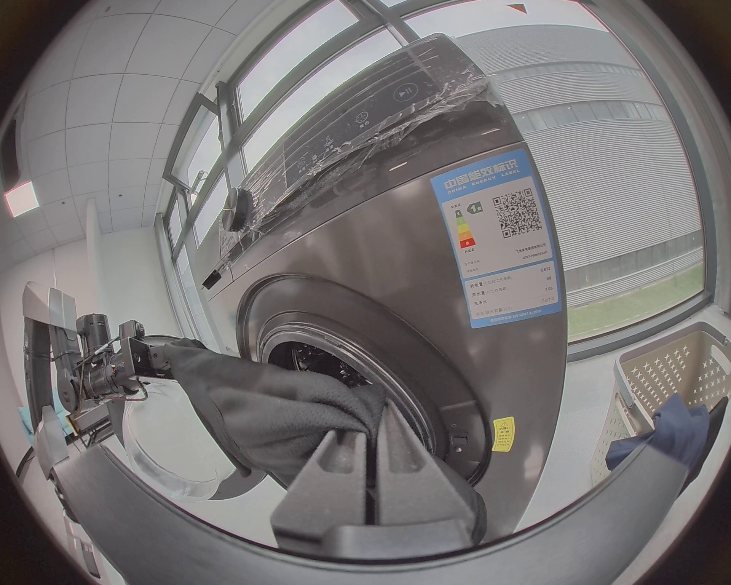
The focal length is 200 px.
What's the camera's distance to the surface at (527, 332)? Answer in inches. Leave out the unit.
4.4
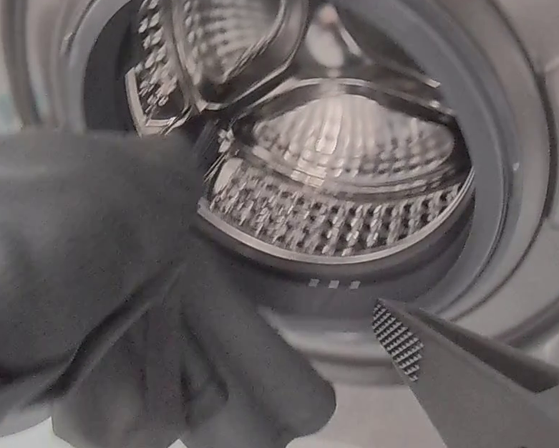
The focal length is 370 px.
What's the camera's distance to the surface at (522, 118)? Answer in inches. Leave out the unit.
6.0
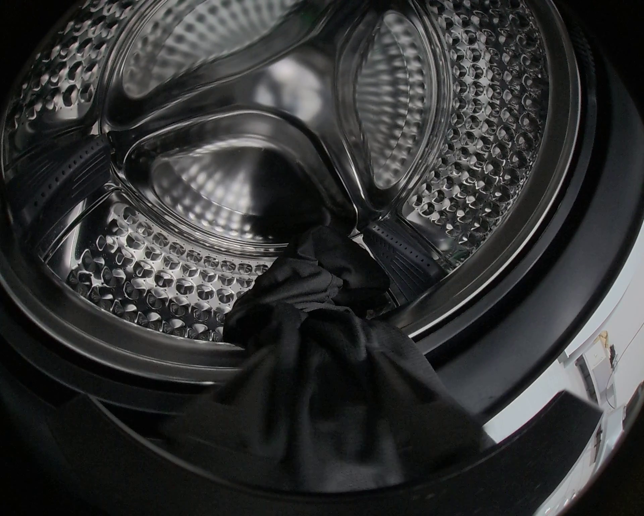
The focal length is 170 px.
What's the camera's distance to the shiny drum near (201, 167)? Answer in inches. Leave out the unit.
7.2
